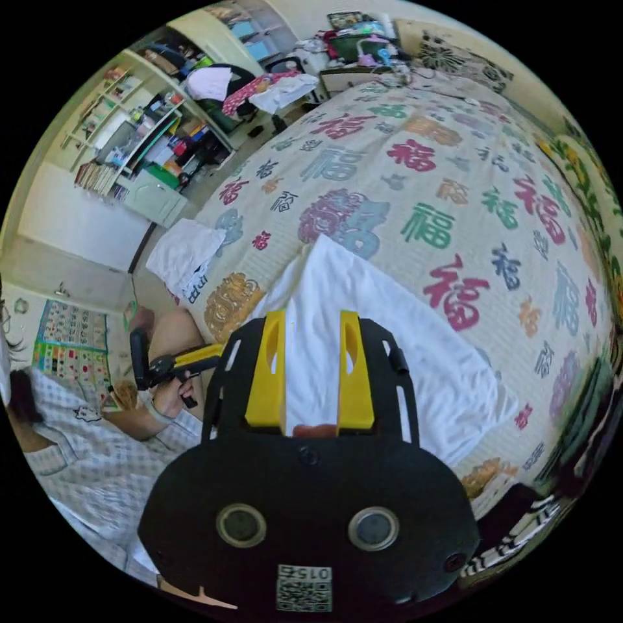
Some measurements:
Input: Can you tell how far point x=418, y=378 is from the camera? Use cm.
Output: about 20 cm
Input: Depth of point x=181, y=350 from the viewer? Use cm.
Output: about 31 cm
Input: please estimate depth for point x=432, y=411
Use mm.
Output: about 181 mm
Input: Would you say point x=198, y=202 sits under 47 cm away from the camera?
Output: nope
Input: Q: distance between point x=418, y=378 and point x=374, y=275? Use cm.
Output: about 15 cm
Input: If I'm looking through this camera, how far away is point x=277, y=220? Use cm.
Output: about 31 cm
